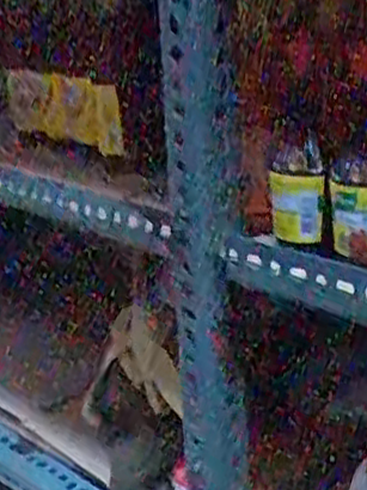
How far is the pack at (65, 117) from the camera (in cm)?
65.8
